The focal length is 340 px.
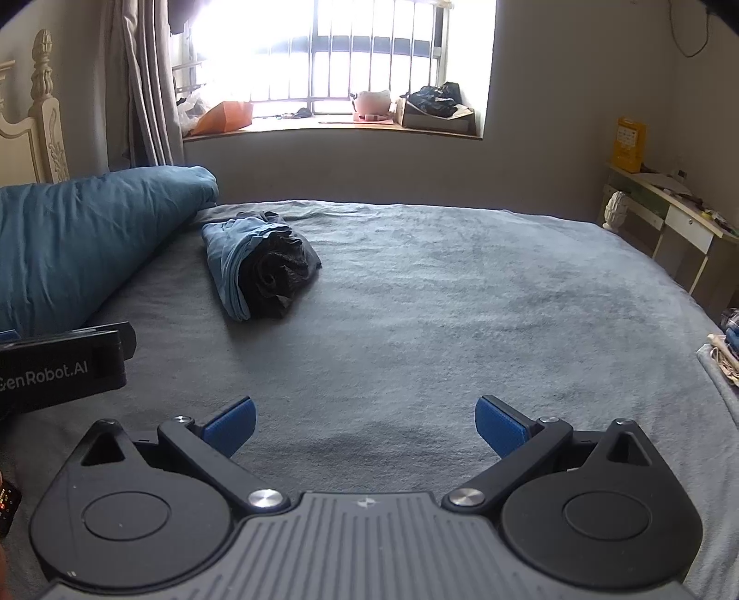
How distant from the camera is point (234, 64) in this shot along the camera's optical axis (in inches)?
62.85

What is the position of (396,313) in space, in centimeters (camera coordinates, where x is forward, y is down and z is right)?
(52.2, -0.9, 4.4)

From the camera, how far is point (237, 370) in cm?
41.7

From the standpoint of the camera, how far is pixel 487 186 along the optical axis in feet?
4.799

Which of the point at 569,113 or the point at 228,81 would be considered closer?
the point at 569,113

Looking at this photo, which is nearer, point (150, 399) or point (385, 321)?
point (150, 399)

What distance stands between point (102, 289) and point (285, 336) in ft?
1.158

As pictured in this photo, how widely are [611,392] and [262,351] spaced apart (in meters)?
0.495

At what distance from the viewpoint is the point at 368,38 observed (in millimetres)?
1562

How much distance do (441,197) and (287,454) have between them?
142.9 cm

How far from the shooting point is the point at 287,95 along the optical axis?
1.746 m

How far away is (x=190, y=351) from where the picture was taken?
1.443 ft

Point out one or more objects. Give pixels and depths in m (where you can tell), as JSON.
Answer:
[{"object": "barred window", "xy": [370, 51]}, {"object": "duvet", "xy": [83, 240], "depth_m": 0.434}, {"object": "cluttered sill", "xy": [333, 123], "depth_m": 1.433}]

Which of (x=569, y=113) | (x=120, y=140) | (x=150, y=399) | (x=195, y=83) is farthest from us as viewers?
(x=195, y=83)

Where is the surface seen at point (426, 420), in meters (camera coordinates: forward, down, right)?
(0.363, 0.111, 0.064)

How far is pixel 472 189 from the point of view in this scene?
1.475 metres

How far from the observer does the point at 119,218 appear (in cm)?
51.4

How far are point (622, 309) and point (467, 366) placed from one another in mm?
413
